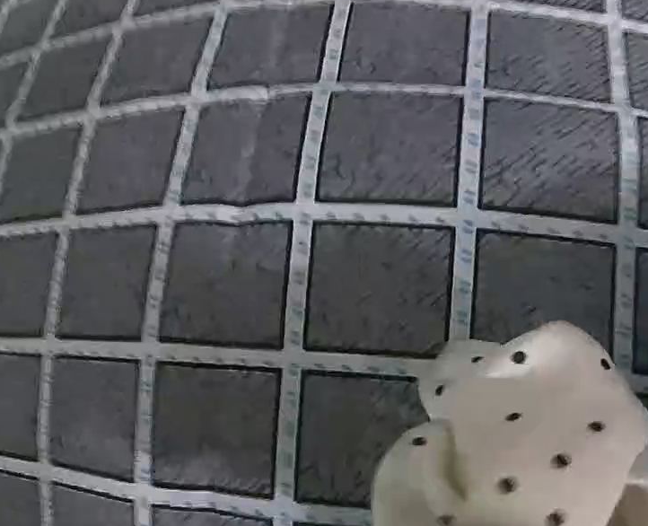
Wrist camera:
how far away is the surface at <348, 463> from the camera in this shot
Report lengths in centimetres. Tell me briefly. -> Close to 13.0 cm.
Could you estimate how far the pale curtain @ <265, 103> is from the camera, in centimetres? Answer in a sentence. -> I can't tell, because I don't see any pale curtain.
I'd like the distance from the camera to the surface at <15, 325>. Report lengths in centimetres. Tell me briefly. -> About 16.5 cm from the camera.
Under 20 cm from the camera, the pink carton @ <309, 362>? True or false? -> I can't tell, because I don't see any pink carton.
